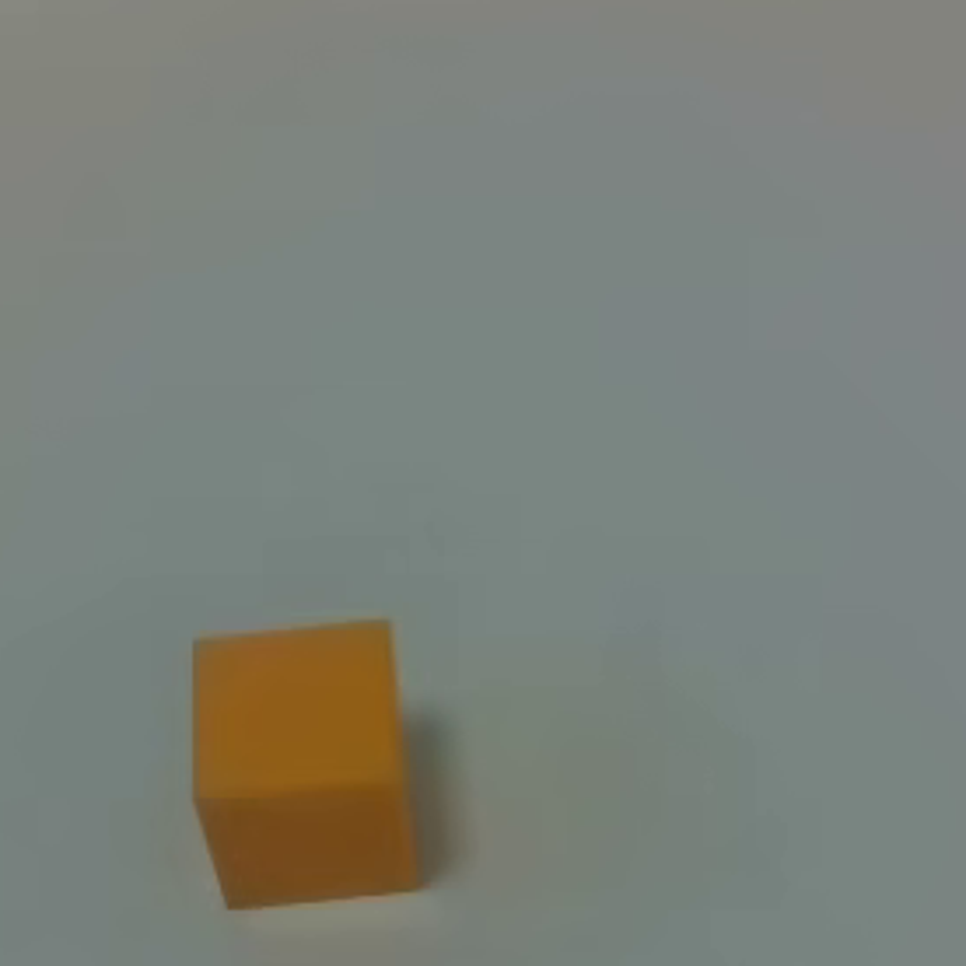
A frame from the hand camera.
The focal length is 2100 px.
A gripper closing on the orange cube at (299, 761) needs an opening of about 4cm.
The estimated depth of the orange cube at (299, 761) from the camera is 39cm.
